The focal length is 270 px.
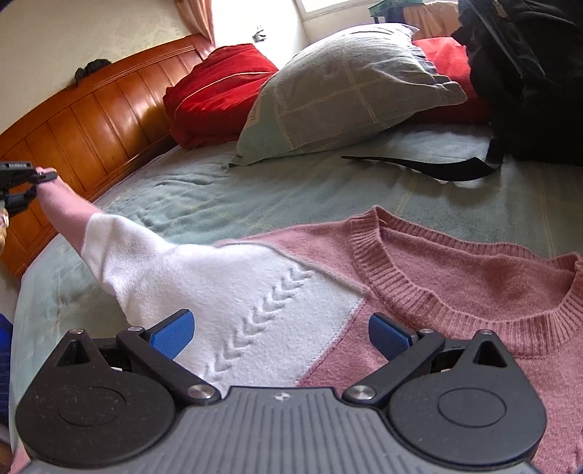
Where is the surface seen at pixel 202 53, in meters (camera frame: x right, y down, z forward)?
(-0.452, -1.120, 1.195)

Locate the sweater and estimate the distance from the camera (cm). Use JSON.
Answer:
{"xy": [437, 292], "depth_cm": 15.9}

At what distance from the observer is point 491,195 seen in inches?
8.30

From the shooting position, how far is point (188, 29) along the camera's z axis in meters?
1.126

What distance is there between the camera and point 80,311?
304 mm

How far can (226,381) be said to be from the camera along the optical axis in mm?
158

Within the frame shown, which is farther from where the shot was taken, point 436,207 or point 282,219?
point 282,219

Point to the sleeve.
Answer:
(146,255)

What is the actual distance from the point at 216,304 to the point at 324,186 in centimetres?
20.8

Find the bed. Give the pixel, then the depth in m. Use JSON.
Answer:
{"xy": [292, 190], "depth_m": 0.364}

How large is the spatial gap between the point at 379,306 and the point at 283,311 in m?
0.067

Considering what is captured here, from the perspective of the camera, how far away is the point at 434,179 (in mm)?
265

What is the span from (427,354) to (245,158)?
515 millimetres

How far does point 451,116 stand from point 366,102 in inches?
6.38

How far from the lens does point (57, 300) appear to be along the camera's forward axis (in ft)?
1.185

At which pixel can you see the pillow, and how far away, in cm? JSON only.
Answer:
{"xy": [346, 91], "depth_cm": 36.6}

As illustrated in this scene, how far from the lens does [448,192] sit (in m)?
0.238

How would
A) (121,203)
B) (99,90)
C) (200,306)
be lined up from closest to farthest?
1. (200,306)
2. (121,203)
3. (99,90)

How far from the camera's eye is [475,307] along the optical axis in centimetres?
13.8

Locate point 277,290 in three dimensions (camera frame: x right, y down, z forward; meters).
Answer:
(-0.004, 0.031, 0.210)

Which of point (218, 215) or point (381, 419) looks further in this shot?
point (218, 215)
